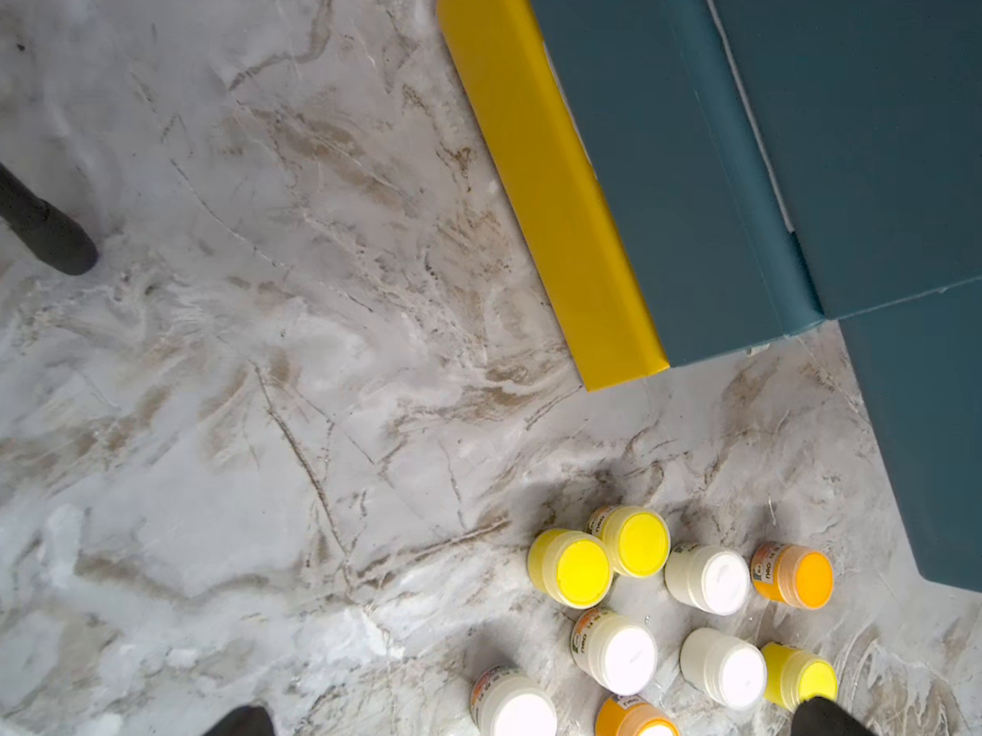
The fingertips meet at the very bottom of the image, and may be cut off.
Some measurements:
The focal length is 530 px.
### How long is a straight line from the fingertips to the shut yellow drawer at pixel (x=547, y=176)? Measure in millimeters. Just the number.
218

